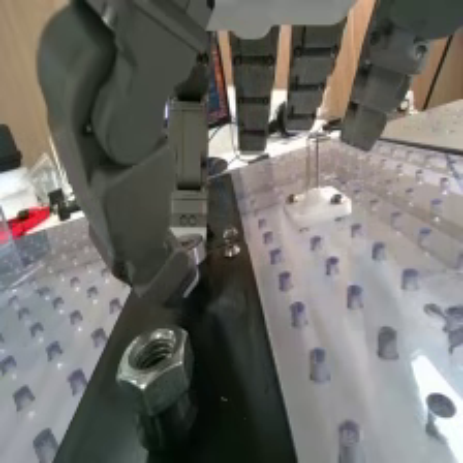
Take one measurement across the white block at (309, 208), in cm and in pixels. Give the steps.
True span ≈ 3.8 cm
Edges: (289, 215), (346, 196)
Span in pixels = √((346 - 289)² + (215 - 196)²) = 60 px
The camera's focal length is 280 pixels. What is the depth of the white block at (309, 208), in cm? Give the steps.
Distance from the camera = focal length × true span / span in pixels = 280 × 3.8 / 60 = 17.7 cm
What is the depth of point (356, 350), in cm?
9.7
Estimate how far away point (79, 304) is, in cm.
18.0
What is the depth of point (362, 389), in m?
0.085
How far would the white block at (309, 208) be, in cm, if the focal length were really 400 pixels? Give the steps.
Distance from the camera = focal length × true span / span in pixels = 400 × 3.8 / 60 = 25.3 cm
